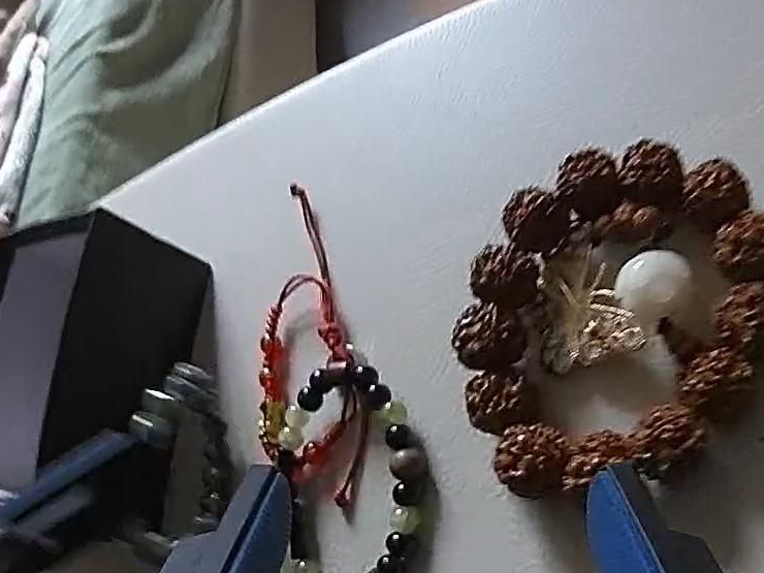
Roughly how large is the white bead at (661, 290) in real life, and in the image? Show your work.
Physical size ≈ 1.6 cm
Opposite edges: (630, 259), (679, 308)
Size in the image = sqrt((679 - 630)^2 + (308 - 259)^2) = 69 px
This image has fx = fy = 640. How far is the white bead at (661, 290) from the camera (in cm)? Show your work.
Depth = focal length * physical size / size in the image = 640 * 1.6 / 69 = 14.8 cm
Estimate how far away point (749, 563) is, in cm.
12.9
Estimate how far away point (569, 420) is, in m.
0.162
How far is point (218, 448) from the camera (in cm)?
21.6
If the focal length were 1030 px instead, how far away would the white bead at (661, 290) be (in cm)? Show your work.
Depth = focal length * physical size / size in the image = 1030 * 1.6 / 69 = 23.9 cm
